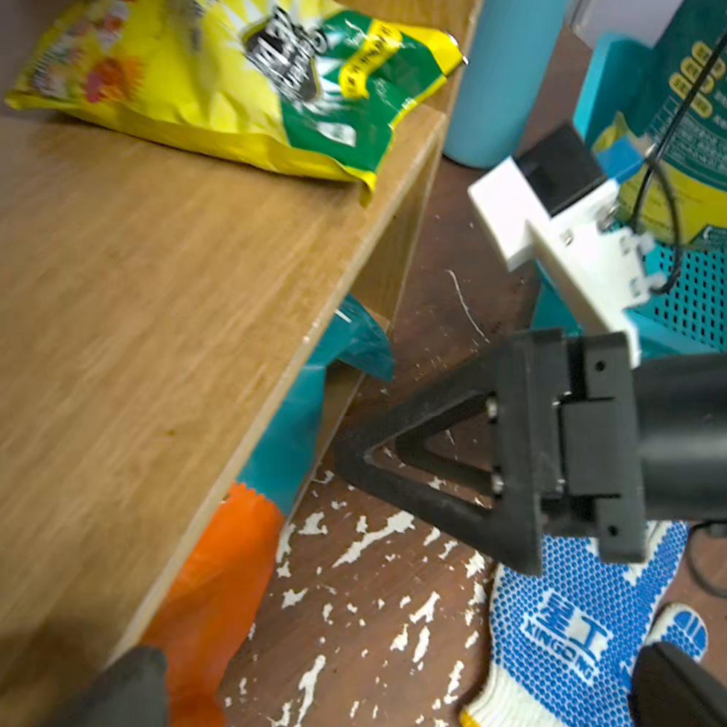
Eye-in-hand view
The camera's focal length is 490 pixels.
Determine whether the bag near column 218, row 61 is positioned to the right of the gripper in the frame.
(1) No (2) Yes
(1) No
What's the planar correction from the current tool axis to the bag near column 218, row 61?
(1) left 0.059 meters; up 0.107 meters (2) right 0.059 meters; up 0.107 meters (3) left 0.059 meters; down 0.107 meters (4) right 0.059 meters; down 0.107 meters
(1) left 0.059 meters; up 0.107 meters
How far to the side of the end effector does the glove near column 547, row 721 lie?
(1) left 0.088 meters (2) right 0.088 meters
(2) right 0.088 meters
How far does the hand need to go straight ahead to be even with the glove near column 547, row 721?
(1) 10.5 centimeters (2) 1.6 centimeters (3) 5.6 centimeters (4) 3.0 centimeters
(1) 10.5 centimeters
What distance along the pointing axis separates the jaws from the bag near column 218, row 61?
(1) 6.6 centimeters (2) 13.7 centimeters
(2) 13.7 centimeters
